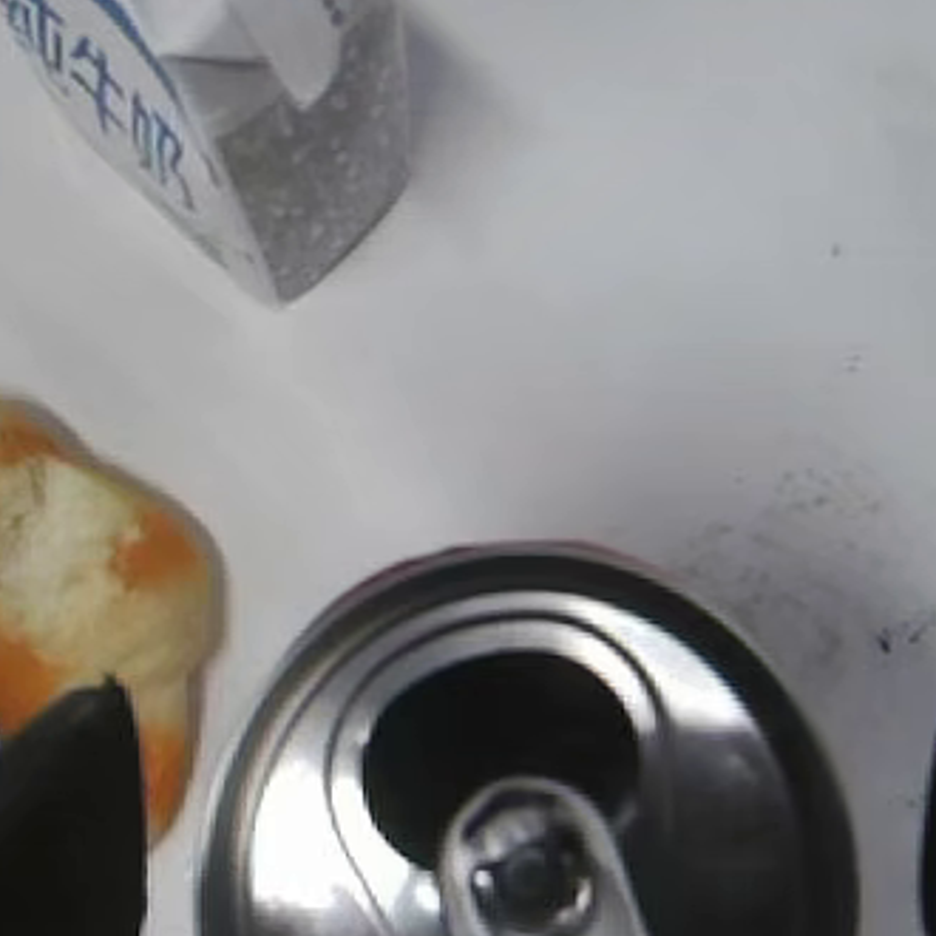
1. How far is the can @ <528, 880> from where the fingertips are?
Approx. 1.2 cm.
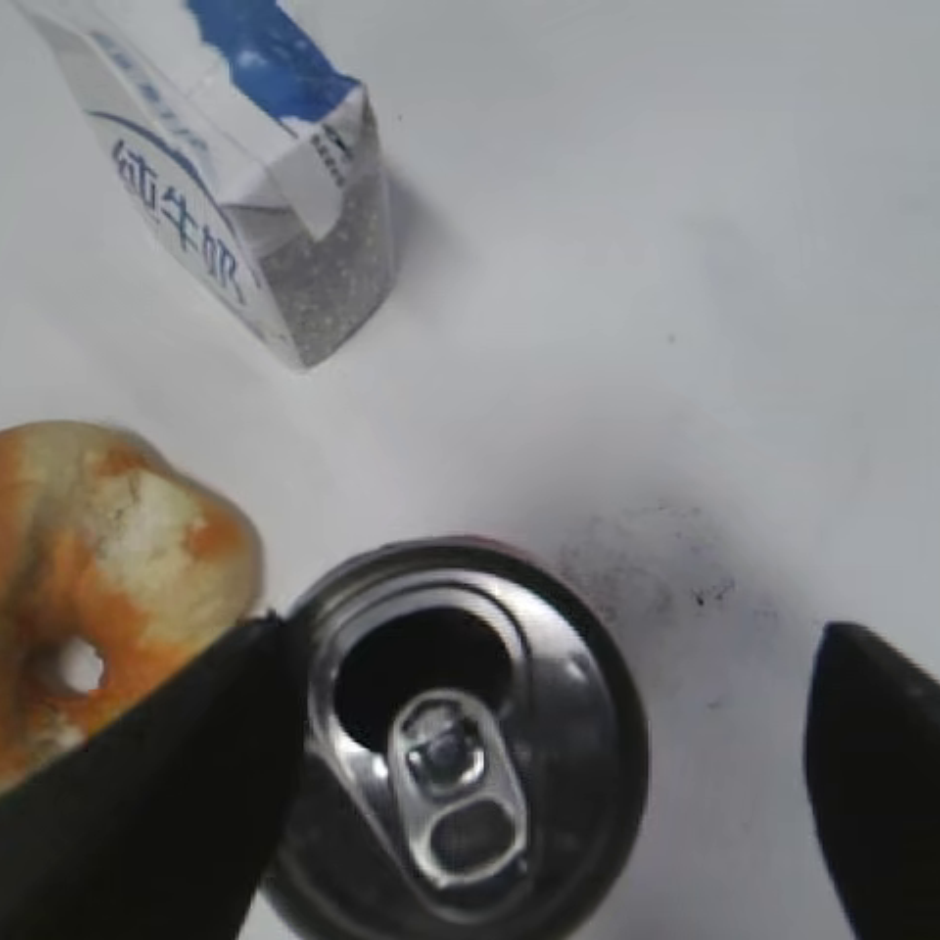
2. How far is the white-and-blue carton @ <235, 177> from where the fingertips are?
Approx. 12.3 cm.
